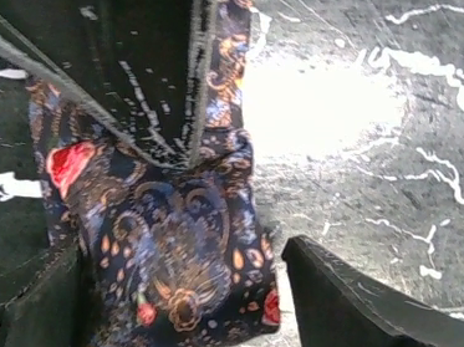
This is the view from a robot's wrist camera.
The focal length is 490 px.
The sideways correction needed to align the end effector with the patterned fabric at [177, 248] is three millimetres left.
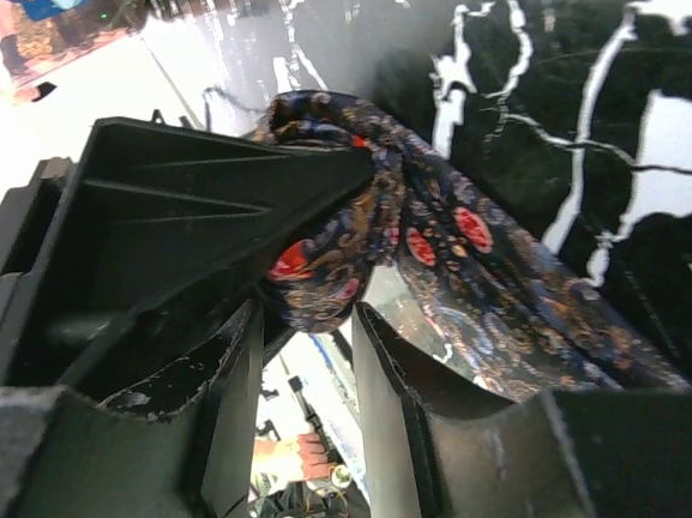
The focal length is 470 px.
The sideways correction needed to align the end effector with the patterned fabric at [525, 323] is fifty-one millimetres right.
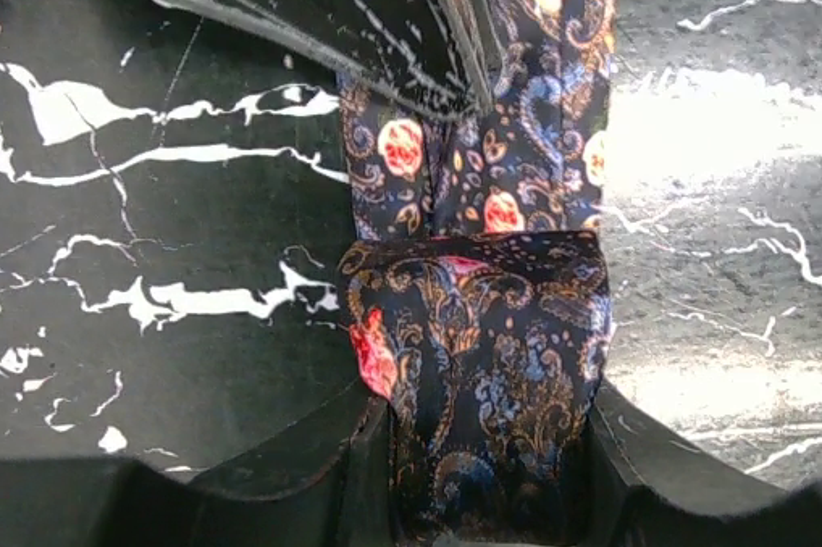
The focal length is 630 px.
The sideways correction needed to align the end effector with the patterned fabric at [480, 331] is two millimetres left.
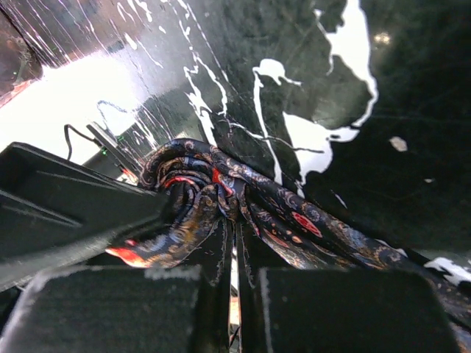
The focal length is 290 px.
The sideways correction needed to align the end effector with the patterned fabric at [208, 185] is twelve millimetres left.
